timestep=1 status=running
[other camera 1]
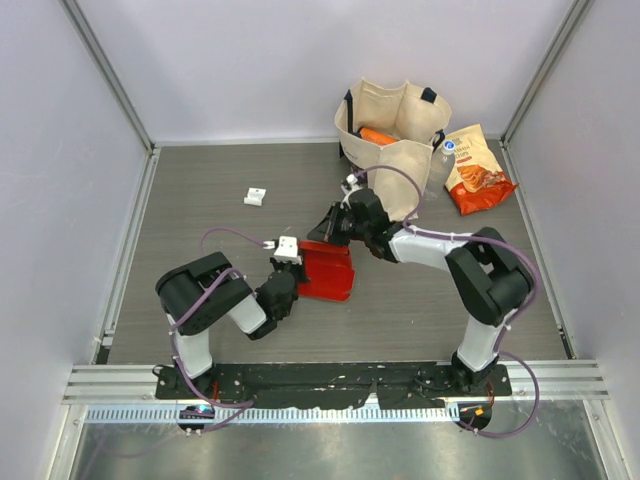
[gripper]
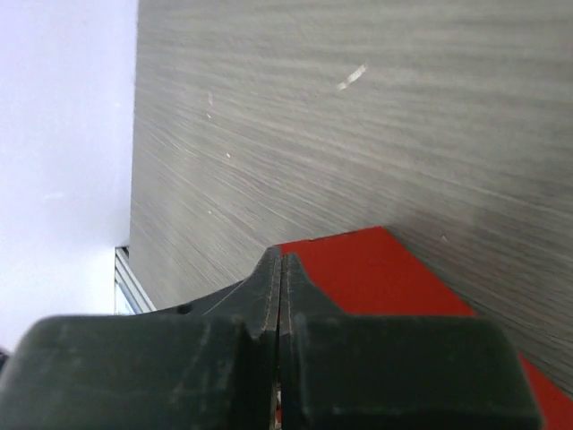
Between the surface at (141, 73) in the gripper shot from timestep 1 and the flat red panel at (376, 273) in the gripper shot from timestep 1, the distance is 18.7 inches.
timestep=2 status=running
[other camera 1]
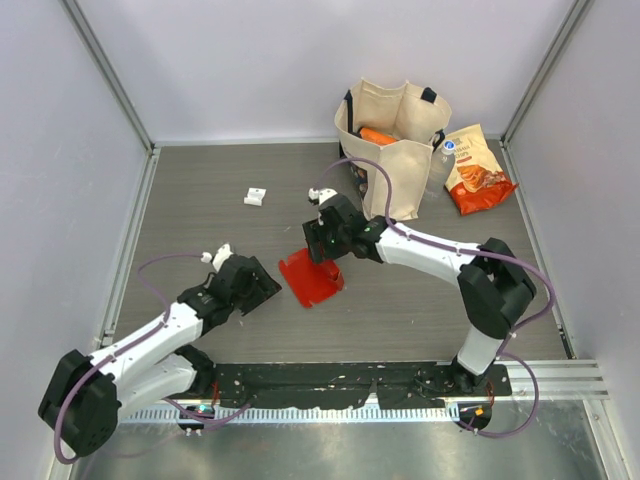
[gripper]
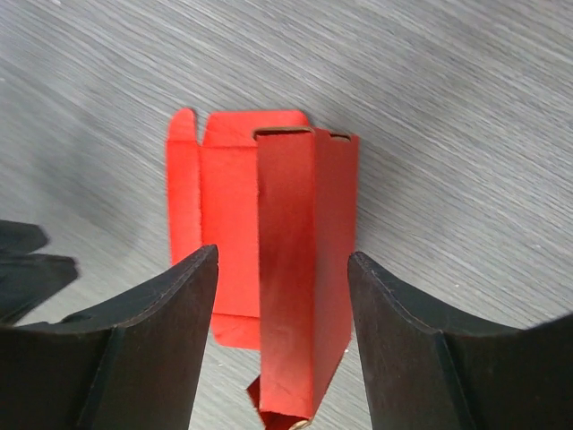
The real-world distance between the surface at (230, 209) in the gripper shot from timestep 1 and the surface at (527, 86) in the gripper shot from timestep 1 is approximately 10.3 inches.
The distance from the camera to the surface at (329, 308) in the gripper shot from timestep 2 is 6.5 inches.
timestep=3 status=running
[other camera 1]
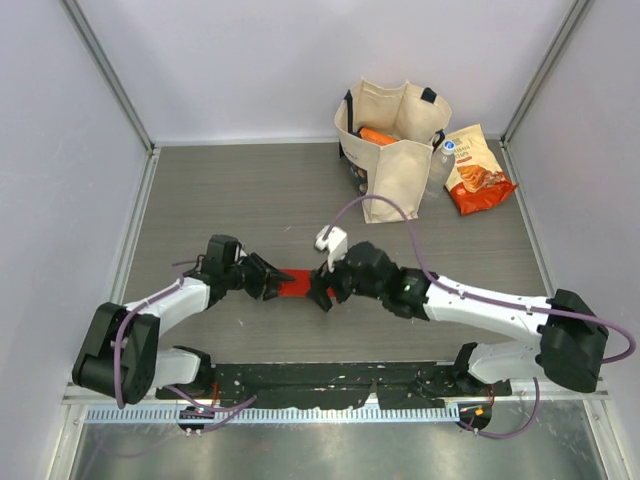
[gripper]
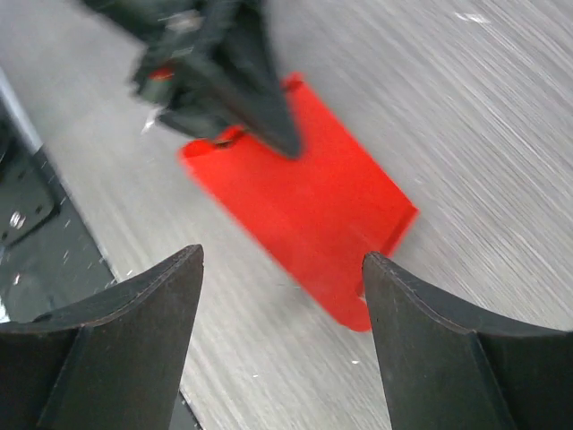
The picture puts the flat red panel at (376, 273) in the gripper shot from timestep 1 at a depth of 6.9 inches.
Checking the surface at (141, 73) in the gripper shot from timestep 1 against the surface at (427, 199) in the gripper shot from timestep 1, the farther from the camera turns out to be the surface at (141, 73) in the gripper shot from timestep 1.
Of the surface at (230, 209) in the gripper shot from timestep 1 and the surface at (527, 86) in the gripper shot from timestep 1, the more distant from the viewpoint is the surface at (230, 209) in the gripper shot from timestep 1.
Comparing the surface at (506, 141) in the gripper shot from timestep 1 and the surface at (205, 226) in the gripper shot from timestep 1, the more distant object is the surface at (205, 226) in the gripper shot from timestep 1.
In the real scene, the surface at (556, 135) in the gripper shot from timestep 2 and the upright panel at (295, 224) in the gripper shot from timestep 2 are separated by 6.1 inches, point to point.
